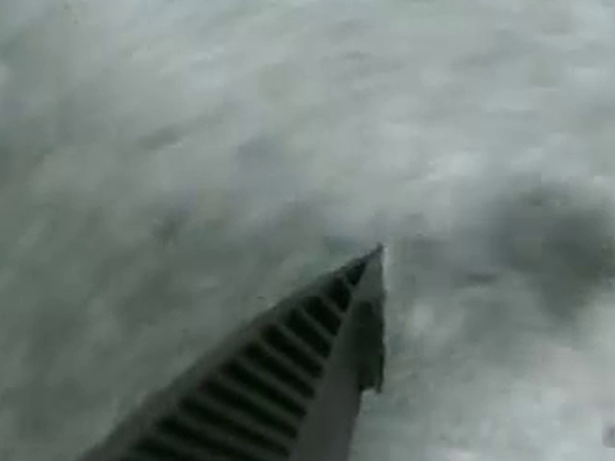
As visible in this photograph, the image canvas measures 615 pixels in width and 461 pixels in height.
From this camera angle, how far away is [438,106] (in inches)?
5.28

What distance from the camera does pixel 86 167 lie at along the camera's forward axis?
0.146m

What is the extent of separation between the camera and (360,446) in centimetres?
13.7

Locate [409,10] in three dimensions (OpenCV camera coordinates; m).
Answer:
(0.016, -0.036, 0.135)

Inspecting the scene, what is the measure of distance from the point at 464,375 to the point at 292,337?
3.6 cm

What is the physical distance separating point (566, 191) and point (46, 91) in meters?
0.087

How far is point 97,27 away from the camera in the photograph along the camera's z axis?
0.478 feet

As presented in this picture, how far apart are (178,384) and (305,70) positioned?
2.26 inches

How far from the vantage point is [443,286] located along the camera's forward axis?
134mm

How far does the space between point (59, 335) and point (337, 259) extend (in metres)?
0.047

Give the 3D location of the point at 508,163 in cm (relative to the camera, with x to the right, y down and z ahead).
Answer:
(3.2, -1.0, 13.2)

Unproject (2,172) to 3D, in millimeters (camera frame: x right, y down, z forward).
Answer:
(-50, -10, 149)

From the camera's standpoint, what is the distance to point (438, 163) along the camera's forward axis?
0.134 m

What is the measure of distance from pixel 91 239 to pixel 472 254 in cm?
6.2

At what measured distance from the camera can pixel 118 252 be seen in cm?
14.5

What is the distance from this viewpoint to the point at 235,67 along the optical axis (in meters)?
0.141

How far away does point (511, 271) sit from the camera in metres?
0.132

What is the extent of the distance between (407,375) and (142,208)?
5.1cm
